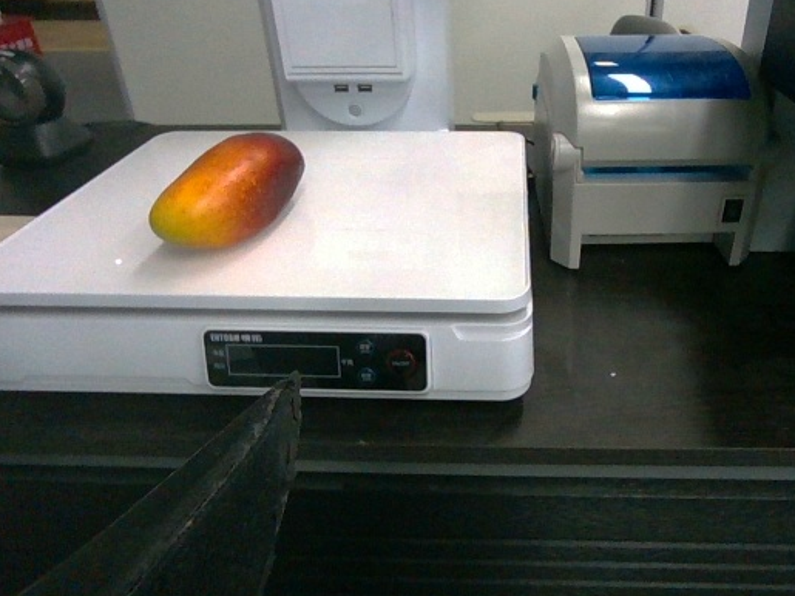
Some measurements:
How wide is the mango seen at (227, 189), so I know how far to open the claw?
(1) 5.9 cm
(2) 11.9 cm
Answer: 1
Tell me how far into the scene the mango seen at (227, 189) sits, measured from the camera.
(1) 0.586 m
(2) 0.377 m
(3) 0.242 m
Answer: 2
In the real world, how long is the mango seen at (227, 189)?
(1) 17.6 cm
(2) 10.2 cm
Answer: 2
